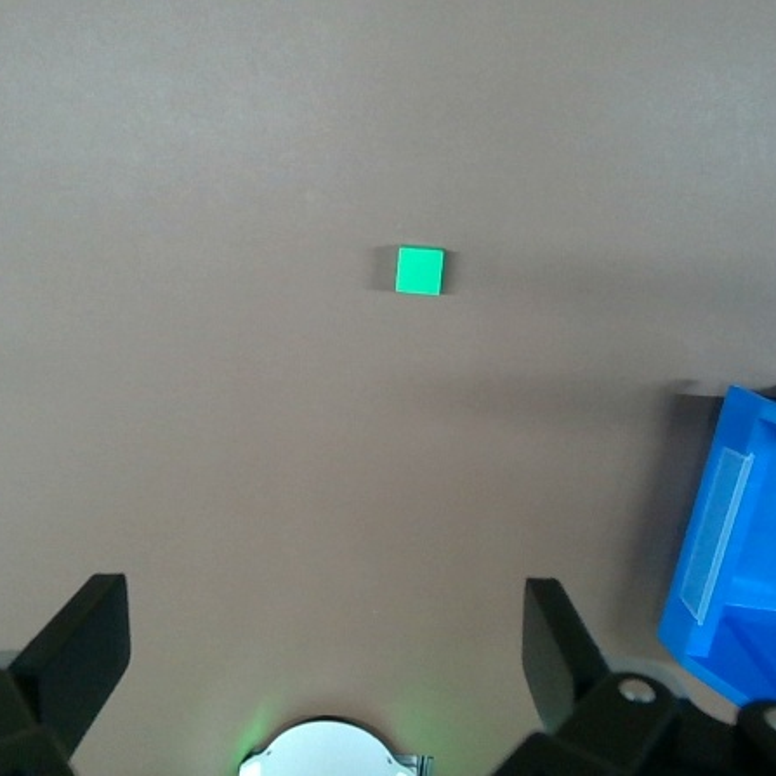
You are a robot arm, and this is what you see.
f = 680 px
**Question:** Range to the green cube?
**Answer:** 53.9 centimeters.

**Question:** need to line up on the green cube, how much each way
**Answer:** Right: 5.0 centimeters; up: 11.0 centimeters.

